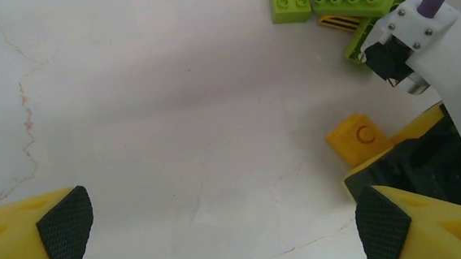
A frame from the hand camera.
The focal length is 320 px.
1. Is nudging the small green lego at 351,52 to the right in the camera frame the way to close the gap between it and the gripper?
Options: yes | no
no
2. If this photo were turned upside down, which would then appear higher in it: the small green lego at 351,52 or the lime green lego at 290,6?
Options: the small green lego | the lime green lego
the small green lego
